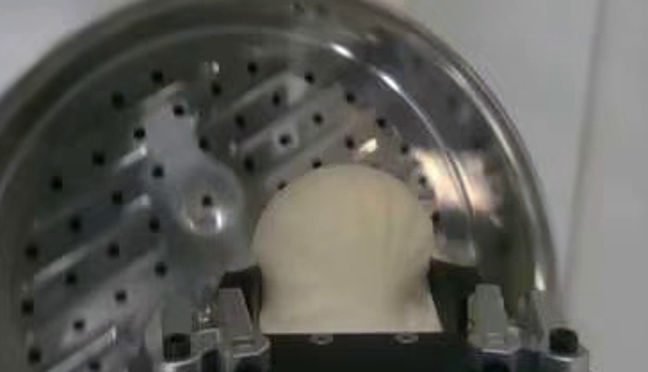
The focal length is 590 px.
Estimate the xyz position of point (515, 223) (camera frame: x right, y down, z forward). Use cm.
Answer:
(10.5, 2.0, 32.5)

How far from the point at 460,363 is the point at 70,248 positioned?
0.751 ft

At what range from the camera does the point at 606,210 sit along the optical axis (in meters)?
0.56

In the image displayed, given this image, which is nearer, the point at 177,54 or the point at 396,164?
the point at 177,54

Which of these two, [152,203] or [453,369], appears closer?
[453,369]

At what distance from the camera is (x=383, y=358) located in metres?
0.16

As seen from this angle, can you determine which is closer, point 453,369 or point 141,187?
point 453,369

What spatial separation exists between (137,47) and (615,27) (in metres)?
0.49

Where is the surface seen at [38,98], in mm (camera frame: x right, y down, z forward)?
(-132, -40, 267)

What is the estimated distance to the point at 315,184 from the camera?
23.4 cm

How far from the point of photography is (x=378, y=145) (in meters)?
0.36

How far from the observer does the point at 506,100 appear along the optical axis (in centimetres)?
55.4

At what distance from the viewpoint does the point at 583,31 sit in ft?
1.90

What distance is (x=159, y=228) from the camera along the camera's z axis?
325 mm

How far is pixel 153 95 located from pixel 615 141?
45.2 cm

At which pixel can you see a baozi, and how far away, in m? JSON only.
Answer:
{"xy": [342, 239], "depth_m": 0.226}

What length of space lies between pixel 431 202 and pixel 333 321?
0.505ft

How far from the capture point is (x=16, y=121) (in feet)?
0.87
